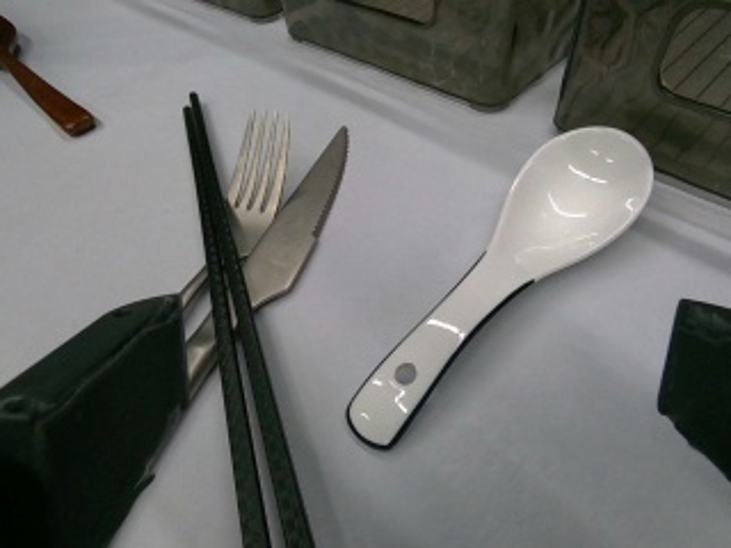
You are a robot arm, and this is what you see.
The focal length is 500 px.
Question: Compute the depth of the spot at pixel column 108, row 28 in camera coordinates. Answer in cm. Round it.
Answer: 34 cm

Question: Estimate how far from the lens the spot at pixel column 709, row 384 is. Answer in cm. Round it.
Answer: 8 cm

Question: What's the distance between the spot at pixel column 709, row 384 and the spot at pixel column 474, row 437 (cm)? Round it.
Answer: 7 cm

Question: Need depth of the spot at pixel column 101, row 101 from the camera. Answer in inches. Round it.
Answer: 11 in

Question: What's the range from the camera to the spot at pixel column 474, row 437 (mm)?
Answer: 132 mm

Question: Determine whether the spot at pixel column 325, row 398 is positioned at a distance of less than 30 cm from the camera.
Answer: Yes

